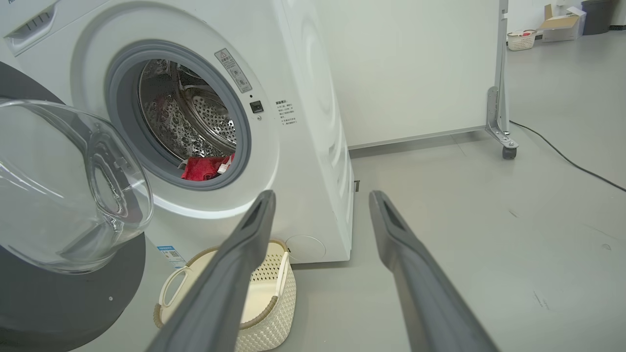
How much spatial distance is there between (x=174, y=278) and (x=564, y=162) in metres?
1.23

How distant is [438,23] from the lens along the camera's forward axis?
0.79 m

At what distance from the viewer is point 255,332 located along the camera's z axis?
1.582ft

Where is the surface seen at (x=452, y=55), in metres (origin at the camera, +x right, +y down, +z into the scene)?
(0.490, -0.485, 0.837)

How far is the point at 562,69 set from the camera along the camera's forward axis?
1510 millimetres

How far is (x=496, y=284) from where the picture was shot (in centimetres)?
51.9

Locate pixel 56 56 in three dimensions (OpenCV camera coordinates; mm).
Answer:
(-496, -264, 440)

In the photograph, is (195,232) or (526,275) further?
(195,232)

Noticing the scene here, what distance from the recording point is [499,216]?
67.5cm

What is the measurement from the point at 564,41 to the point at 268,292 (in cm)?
331.0

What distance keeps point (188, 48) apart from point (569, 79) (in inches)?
78.55

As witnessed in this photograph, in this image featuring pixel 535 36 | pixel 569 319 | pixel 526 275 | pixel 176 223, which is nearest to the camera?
pixel 569 319

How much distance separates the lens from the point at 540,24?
2211 millimetres

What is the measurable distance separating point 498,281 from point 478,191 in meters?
0.35

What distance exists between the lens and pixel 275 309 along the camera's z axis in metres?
0.47

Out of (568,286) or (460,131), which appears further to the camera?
(460,131)

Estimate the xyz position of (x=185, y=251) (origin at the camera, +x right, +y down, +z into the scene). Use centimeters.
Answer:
(-37.3, 16.9, 70.9)

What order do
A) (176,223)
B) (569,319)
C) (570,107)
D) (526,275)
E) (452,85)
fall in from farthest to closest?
(570,107) → (452,85) → (176,223) → (526,275) → (569,319)

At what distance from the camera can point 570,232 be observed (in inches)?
22.38

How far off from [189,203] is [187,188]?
0.152 ft

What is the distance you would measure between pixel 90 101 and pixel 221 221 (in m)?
0.38

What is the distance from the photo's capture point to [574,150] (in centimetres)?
81.4

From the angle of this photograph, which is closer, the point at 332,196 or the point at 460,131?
the point at 332,196
